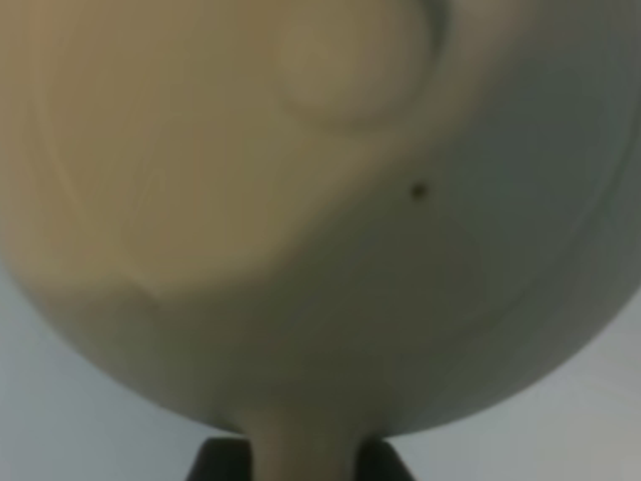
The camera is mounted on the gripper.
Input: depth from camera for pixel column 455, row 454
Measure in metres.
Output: I'd estimate 0.355 m.
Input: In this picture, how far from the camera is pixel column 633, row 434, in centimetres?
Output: Somewhere near 28.1 cm.
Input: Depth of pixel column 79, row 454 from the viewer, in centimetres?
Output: I'd say 43.7 cm.
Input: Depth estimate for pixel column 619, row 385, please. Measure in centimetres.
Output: That's 26.9 cm.
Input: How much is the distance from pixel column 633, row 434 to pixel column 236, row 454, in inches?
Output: They're about 7.5 in apart.
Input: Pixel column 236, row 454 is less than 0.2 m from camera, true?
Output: Yes
